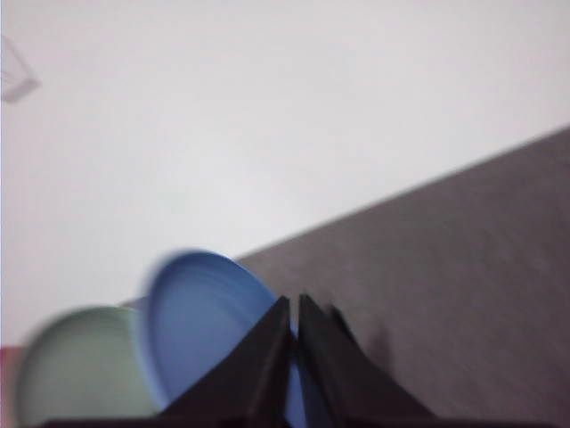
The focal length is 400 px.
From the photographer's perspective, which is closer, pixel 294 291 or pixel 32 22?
pixel 294 291

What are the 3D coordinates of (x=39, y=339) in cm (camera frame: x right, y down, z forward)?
(-23.8, 11.9, 38.0)

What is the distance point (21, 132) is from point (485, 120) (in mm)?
891

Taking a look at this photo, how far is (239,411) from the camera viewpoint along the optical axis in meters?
0.067

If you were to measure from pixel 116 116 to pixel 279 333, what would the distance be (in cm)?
78.9

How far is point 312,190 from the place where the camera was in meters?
0.773

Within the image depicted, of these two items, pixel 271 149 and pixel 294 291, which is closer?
pixel 294 291

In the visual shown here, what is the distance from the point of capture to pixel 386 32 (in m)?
0.650

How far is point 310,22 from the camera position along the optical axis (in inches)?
25.99

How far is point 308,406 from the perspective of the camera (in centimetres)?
10.1

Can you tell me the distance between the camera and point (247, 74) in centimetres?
70.9

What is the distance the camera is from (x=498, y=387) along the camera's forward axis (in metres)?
0.323

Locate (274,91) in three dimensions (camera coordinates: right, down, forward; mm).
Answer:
(-31, -215, 713)

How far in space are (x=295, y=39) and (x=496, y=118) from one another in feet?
1.186

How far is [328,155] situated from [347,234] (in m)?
0.152

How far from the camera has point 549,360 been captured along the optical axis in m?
0.321

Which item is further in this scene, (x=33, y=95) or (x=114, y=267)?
(x=114, y=267)

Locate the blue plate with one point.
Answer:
(200,322)
